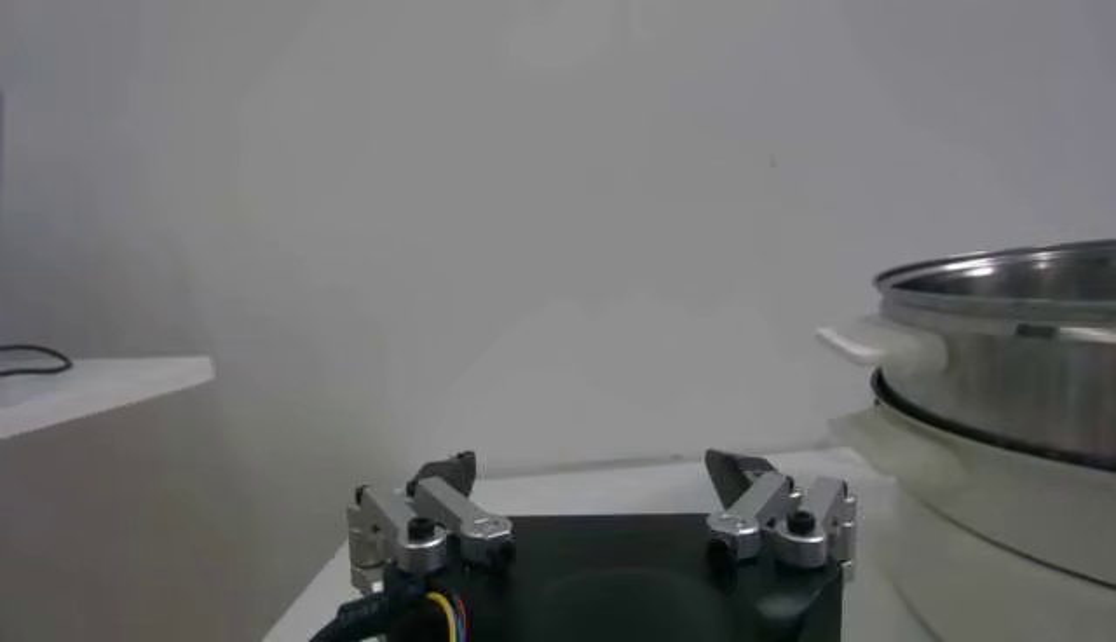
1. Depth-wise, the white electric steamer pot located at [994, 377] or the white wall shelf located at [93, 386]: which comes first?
the white electric steamer pot
